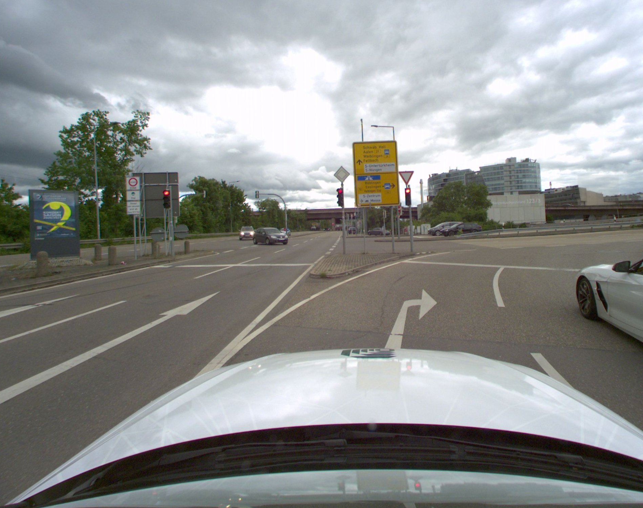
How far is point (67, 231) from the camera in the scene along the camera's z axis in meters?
14.4

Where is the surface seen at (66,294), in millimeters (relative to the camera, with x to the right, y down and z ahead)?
(-6024, 910, 8858)

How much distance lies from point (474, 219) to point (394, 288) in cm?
5254

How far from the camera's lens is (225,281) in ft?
32.5

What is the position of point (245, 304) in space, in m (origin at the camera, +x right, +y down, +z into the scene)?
(-1.48, 0.98, 6.99)

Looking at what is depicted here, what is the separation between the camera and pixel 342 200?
1611 centimetres

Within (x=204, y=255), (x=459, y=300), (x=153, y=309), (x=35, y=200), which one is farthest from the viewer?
(x=204, y=255)

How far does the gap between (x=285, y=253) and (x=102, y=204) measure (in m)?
27.6

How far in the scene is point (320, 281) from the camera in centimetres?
914

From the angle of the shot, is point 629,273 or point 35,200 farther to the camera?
point 35,200

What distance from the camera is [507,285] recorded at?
755 cm

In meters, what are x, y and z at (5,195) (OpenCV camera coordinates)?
(-22.43, -4.28, 26.49)

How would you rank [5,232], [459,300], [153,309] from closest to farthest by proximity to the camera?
1. [459,300]
2. [153,309]
3. [5,232]

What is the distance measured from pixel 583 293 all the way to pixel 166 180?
18742 millimetres

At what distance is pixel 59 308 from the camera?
744cm

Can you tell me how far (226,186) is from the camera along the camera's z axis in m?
70.1

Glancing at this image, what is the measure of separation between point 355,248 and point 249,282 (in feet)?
42.9

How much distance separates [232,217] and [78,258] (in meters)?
57.1

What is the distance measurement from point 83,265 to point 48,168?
2182 cm

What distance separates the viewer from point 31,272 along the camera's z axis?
1081 centimetres

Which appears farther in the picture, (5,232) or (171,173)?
(5,232)

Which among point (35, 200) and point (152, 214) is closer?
point (35, 200)

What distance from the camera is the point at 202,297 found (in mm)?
7791
